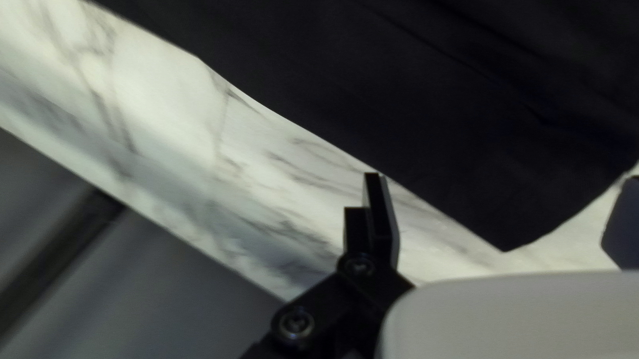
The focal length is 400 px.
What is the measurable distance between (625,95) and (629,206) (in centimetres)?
5.5

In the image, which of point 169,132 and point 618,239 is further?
point 169,132

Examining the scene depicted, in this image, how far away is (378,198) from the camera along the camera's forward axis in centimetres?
12.3

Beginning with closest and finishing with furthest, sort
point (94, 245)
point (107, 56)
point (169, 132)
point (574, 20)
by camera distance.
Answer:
1. point (574, 20)
2. point (107, 56)
3. point (169, 132)
4. point (94, 245)

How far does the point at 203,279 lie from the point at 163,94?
1.033ft

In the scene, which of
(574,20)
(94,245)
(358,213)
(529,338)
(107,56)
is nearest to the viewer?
(529,338)

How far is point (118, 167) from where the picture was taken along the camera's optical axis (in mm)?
484

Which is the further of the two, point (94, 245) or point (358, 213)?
point (94, 245)

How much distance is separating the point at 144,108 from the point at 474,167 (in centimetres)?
28.4

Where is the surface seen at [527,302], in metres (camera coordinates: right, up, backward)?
(0.037, -0.022, -0.070)

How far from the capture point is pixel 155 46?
11.56 inches

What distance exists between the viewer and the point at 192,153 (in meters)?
0.38

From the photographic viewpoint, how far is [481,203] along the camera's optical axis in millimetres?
230

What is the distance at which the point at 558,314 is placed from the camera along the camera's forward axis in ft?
0.22

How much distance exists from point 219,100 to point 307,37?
0.11m

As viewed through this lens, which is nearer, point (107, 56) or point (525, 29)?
point (525, 29)

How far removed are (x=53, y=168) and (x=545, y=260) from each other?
613 millimetres

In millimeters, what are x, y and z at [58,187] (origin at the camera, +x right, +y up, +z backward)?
(-360, -12, -561)

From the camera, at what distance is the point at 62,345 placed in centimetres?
48.2

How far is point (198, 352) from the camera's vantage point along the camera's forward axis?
51.9cm

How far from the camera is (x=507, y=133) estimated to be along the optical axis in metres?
0.20

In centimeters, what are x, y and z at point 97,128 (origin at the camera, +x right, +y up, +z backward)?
(-23.7, 5.4, -43.3)

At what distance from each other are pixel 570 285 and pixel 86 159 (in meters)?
0.56
